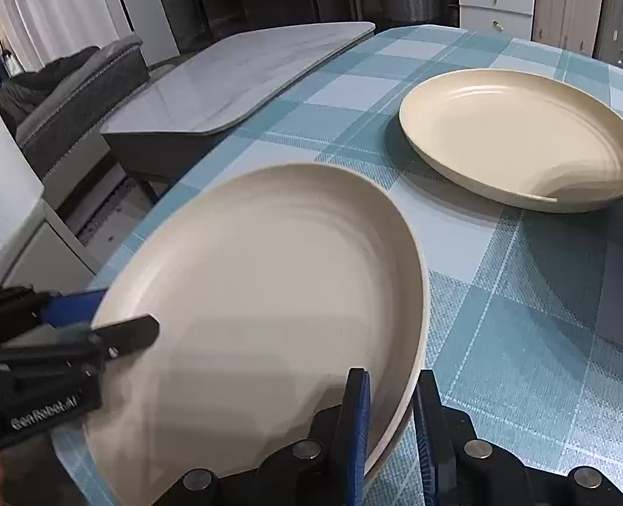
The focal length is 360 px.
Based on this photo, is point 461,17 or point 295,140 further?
point 461,17

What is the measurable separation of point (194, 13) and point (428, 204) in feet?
8.894

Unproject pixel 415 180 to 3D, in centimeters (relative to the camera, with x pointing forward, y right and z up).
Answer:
(23.5, 6.9, 5.1)

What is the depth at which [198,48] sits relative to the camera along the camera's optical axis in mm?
2317

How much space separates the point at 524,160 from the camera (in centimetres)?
22.4

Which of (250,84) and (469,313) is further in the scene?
(250,84)

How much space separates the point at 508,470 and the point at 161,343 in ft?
0.604

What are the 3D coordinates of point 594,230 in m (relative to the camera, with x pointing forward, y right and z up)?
(0.174, 0.174, 0.020)

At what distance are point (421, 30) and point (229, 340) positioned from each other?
52.6cm

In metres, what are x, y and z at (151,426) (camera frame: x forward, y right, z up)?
(0.160, -0.088, -0.085)

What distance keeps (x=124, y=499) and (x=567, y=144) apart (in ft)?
1.229

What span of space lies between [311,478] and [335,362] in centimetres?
8.0

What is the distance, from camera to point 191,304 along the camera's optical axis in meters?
0.199

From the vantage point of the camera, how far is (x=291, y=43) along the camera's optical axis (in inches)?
31.90

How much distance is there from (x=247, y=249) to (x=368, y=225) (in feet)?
0.237

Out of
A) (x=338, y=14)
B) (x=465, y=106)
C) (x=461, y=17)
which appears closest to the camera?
(x=465, y=106)

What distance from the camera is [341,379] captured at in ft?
0.463

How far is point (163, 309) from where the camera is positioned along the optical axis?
0.668ft

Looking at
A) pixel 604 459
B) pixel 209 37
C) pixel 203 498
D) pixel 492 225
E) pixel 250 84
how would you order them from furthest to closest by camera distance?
1. pixel 209 37
2. pixel 250 84
3. pixel 492 225
4. pixel 604 459
5. pixel 203 498

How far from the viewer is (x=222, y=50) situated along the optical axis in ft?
3.135

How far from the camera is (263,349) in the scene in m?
0.165

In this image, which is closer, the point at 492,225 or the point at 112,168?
the point at 492,225

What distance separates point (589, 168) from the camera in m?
0.203
